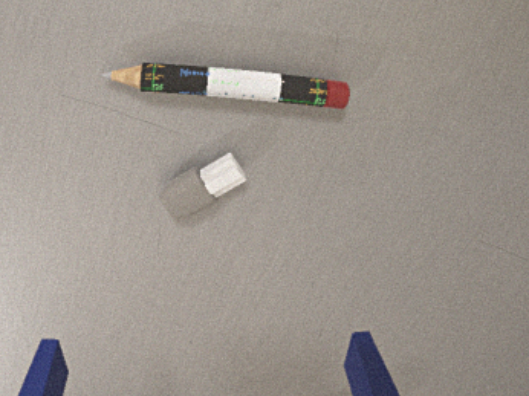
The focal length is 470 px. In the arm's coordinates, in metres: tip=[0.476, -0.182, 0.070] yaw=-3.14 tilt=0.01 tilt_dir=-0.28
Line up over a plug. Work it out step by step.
Plug: pixel (201, 187)
Where the gripper would land: (204, 200)
Gap right in the picture ≈ -0.002 m
Gap up in the picture ≈ 0.007 m
Picture right, in the arm's axes = (cos(yaw), sin(yaw)) = (cos(-3.14), sin(-3.14)) = (-1.000, -0.002)
Picture up, in the arm's axes = (-sin(yaw), cos(yaw)) = (0.002, -1.000)
Move = gap right × picture right + gap up × picture up = -0.002 × (-1.000, -0.002) + 0.007 × (0.002, -1.000) = (0.002, -0.007) m
New position = tip + move = (0.476, -0.182) + (0.002, -0.007) = (0.478, -0.189) m
Distance to move = √(0.002² + (-0.007)²) = 0.007 m
Lined up already (within 0.02 m)? 0.007 < 0.02, so yes
